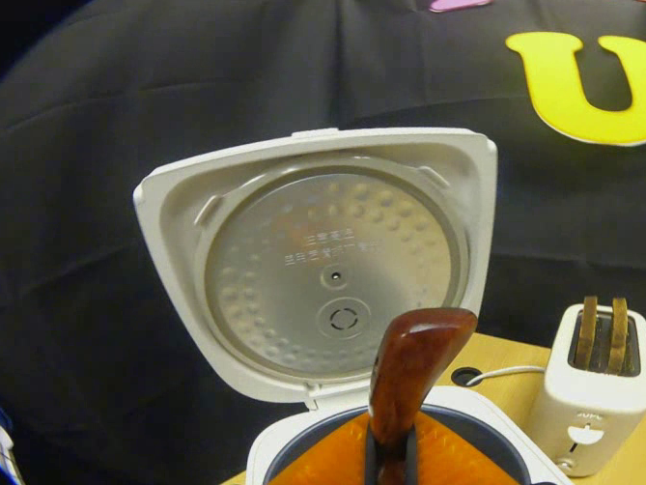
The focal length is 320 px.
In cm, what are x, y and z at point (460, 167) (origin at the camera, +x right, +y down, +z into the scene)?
(8.5, -5.7, 18.1)

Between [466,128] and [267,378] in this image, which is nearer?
[267,378]

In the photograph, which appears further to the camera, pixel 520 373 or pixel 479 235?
pixel 520 373

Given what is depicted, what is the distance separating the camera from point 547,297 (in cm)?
50.1

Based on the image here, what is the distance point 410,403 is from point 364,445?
0.030 metres

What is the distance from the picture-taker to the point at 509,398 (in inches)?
13.55

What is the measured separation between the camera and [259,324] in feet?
0.688

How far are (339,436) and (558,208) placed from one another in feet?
1.927

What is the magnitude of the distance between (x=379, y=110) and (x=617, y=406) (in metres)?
0.765

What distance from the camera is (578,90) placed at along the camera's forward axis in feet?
1.206

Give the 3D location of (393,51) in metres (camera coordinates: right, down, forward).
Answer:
(0.136, -0.545, 0.618)

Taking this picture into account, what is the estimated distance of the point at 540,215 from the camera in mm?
488

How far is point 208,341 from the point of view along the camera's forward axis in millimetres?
205

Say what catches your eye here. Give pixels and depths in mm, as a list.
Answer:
- spoon handle (409,363): 82 mm
- open lid (318,257): 199 mm
- white toaster (600,383): 166 mm

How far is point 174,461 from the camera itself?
63.0 cm

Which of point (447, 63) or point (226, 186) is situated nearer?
point (226, 186)

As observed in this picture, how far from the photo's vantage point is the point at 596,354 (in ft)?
0.678

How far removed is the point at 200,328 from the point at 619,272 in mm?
669
